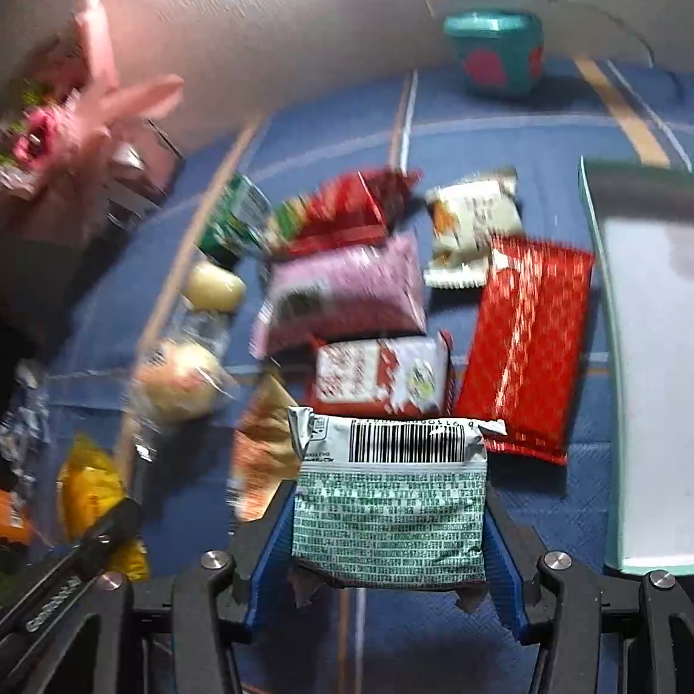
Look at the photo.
width across the green-and-white packet	5.4 cm
estimated depth of the green-and-white packet	9.8 cm
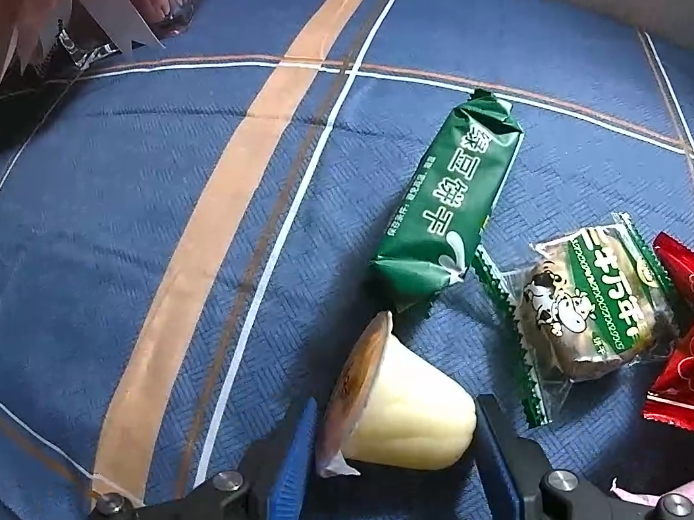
width across the long green biscuit packet	2.5 cm
estimated depth of the blue checked cloth	15.3 cm
